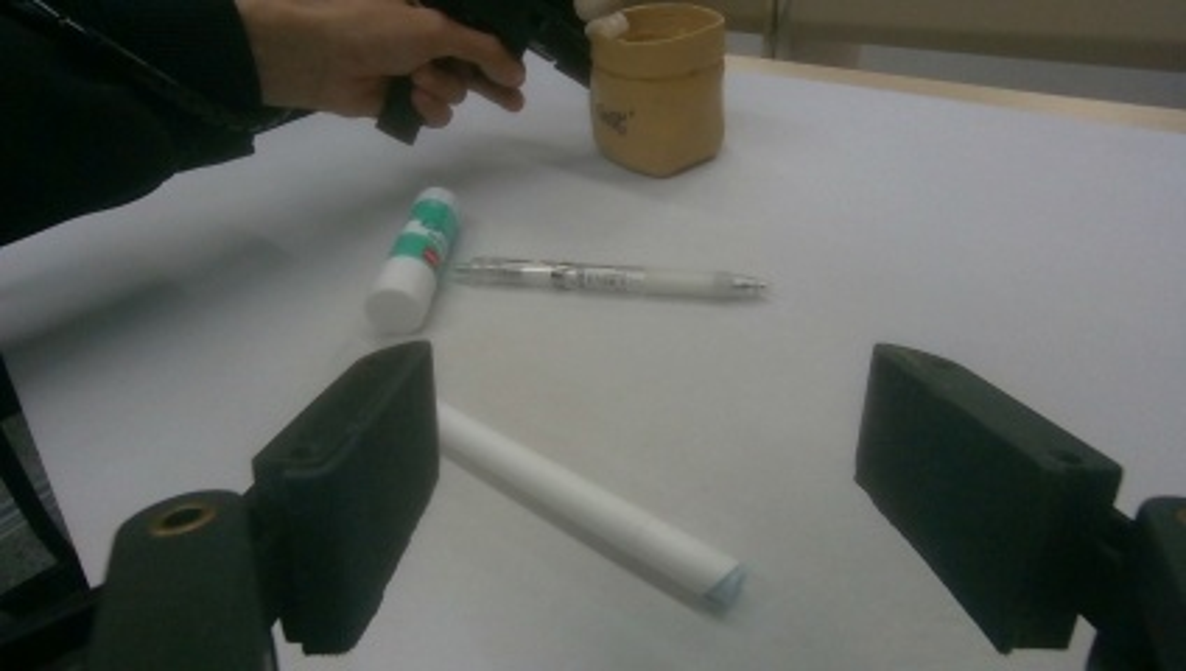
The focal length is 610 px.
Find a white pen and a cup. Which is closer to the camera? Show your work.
White pen: at (488, 269), depth ~ 29.5 cm
Cup: at (655, 104), depth ~ 33.6 cm
Comparison: 29.5 < 33.6
Closer to the camera: white pen
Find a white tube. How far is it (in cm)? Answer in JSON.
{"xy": [695, 566], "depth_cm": 16.1}
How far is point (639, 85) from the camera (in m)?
0.333
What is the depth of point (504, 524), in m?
0.191
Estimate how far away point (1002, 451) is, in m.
0.069
